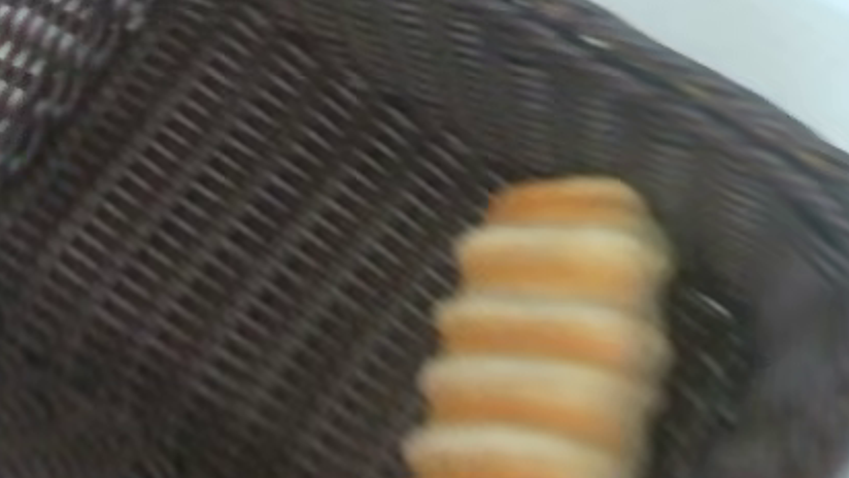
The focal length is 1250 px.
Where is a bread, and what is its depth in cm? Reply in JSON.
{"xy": [526, 458], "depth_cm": 29.7}
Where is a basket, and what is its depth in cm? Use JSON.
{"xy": [256, 81], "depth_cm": 40.4}
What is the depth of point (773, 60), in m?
0.392
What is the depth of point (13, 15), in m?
0.378
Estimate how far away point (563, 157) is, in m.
0.358
